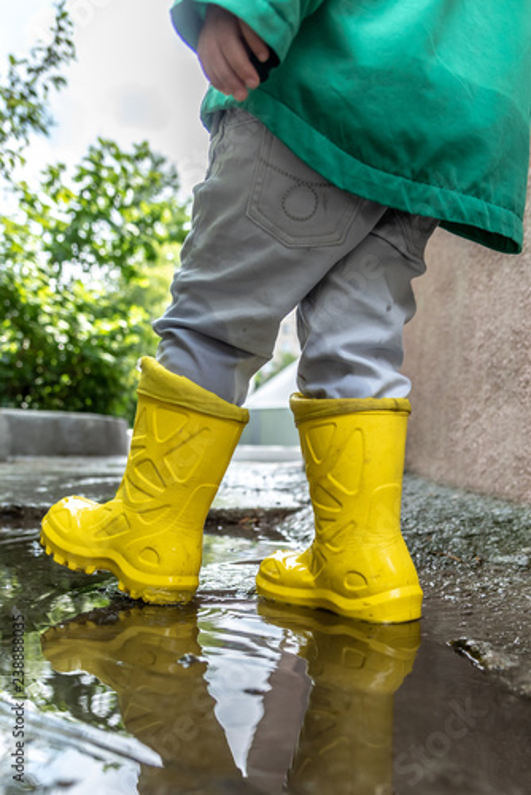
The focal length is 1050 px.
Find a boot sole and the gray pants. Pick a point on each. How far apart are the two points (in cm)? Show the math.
Boot sole: pixel (352, 608), depth ≈ 85.7 cm
Gray pants: pixel (290, 267), depth ≈ 87.7 cm
Offset in the image plane ≈ 28.5 cm
Depth offset = 87.7 - 85.7 = 2.0 cm
Distance = sqrt(offset in the image plane^2 + depth offset^2) = sqrt(28.5^2 + 2.0^2) = 28.6 cm
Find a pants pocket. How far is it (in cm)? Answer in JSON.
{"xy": [298, 199], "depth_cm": 86.1}
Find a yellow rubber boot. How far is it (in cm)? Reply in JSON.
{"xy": [153, 492], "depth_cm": 90.1}
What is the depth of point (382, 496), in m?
0.880
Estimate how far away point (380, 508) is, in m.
0.878
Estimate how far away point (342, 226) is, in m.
0.871
